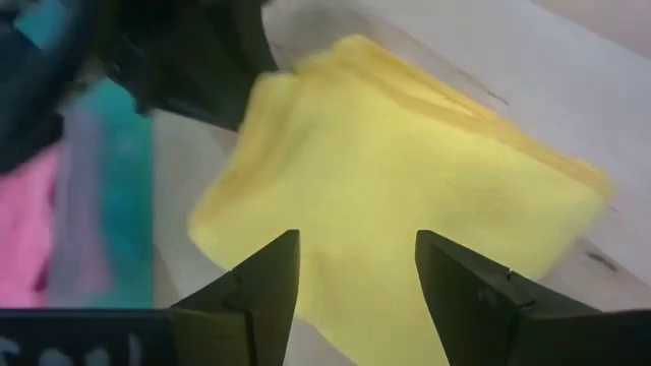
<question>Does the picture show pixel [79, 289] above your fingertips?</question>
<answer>No.</answer>
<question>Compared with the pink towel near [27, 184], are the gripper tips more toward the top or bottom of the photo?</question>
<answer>Bottom.</answer>
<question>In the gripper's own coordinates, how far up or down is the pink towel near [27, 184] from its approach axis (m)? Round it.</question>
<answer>0.03 m down.</answer>
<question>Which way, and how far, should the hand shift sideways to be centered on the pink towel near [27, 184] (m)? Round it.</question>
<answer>0.23 m to the left.</answer>
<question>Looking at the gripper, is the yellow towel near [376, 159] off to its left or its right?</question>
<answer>Right.</answer>
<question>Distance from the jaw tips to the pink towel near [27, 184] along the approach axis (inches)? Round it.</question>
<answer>5 in.</answer>
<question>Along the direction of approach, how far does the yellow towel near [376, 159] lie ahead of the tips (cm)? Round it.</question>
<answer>6 cm.</answer>
